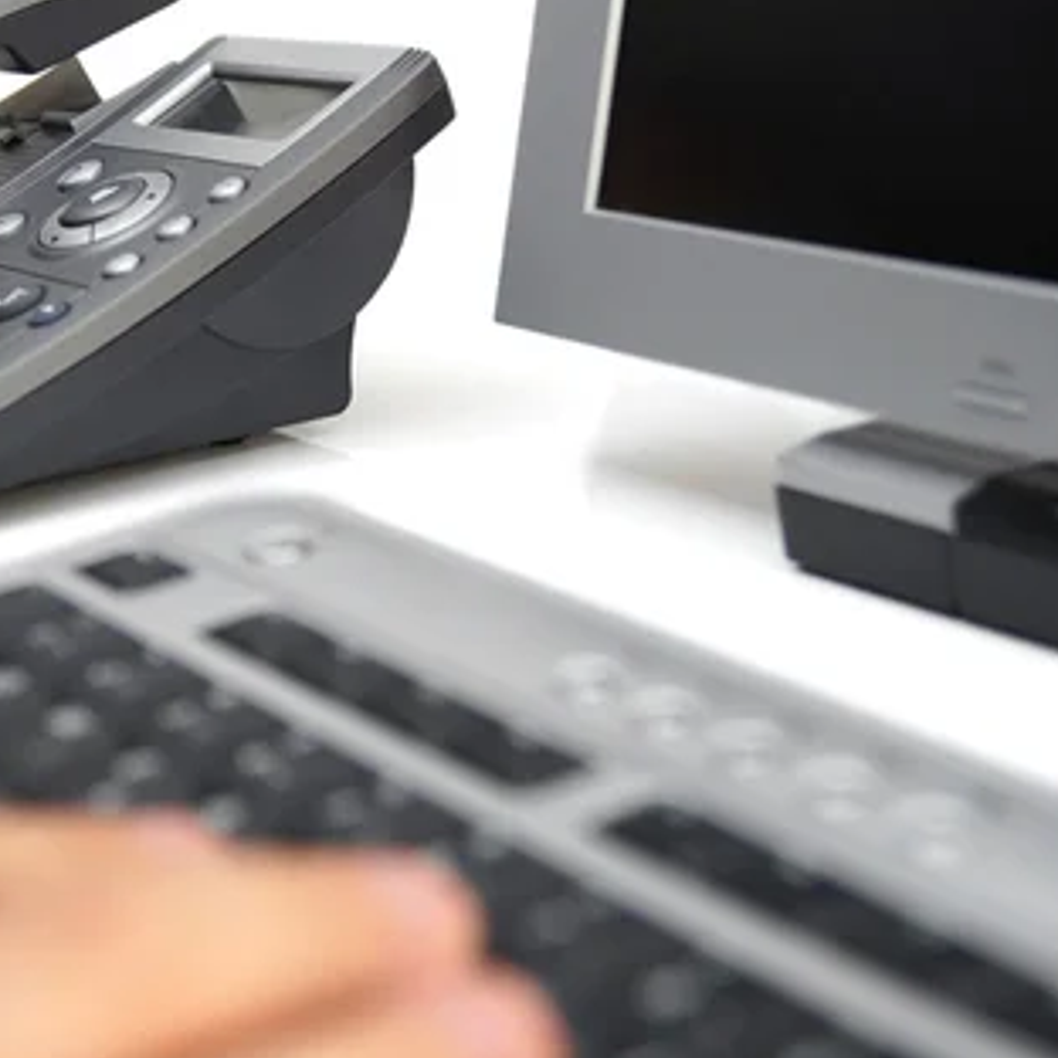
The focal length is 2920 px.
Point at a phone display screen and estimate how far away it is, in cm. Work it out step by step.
Position in the image: (249, 106)
Edge pixels: (161, 116), (340, 93)
Size in the image = √((340 − 161)² + (116 − 93)²) = 180 px
Physical size ≈ 4.5 cm
Depth = focal length × physical size ÷ size in the image = 2920 × 4.5 ÷ 180 = 73.0 cm
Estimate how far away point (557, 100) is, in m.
0.659
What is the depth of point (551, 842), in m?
0.456
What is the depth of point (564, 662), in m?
0.505
